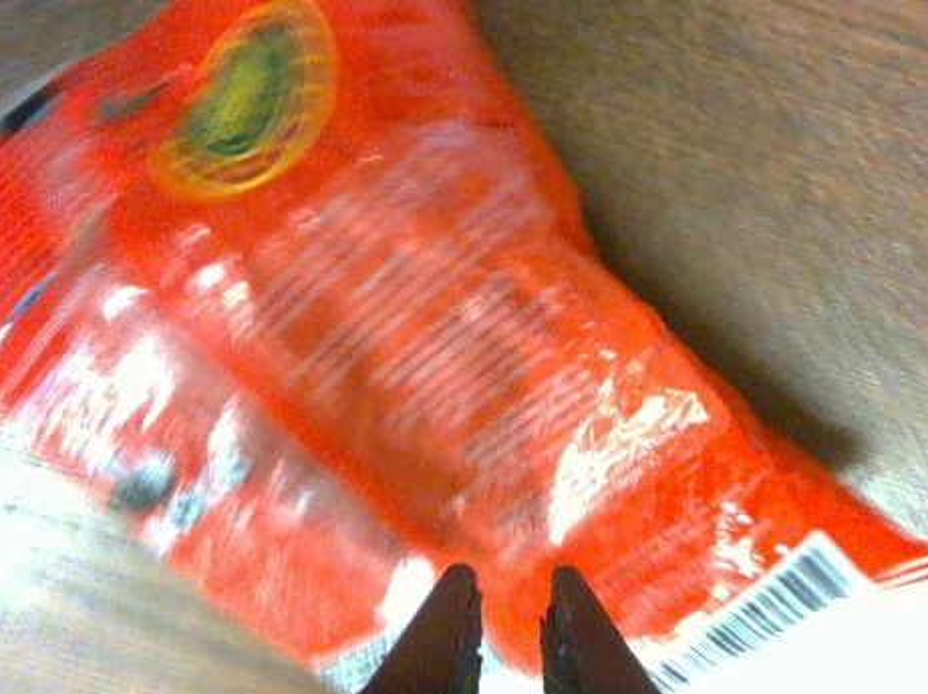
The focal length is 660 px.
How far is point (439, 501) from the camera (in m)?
0.114
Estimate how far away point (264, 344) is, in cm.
10.4
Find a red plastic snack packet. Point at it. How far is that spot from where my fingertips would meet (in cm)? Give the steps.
Where the fingertips would meet: at (506, 599), depth ~ 9.5 cm
Red plastic snack packet: at (278, 198), depth ~ 9.9 cm
Ahead = object depth - fingertip depth = 9.9 - 9.5 = 0.4 cm
Right of the fingertips ~ -3.5 cm
Down from the fingertips ~ -5.9 cm
Distance = sqrt(ahead**2 + right**2 + down**2) = sqrt(0.4**2 + (-3.5)**2 + (-5.9)**2) = 6.9 cm
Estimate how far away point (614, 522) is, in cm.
11.4
